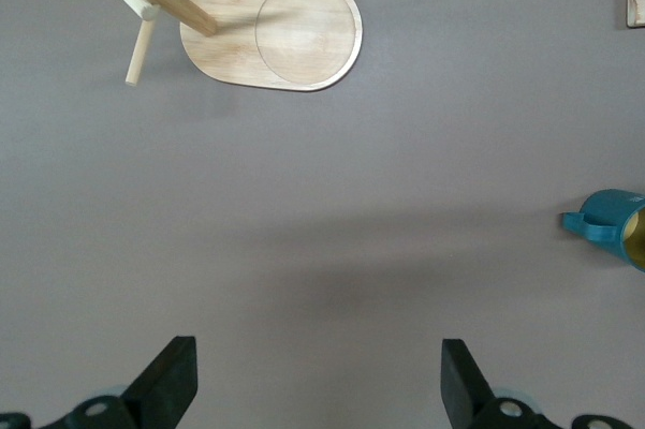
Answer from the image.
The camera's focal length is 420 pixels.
Q: Where, left or right, would the cup be in a top-bottom flipped copy of the picture?
A: Right
Q: In a sideways sweep starting at the far right edge of the camera view, does the gripper line up with the handle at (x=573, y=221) after or before its current spot?
A: Before
Q: To bring the cup to the middle of the view, should the viewport pan left or right?
A: Right
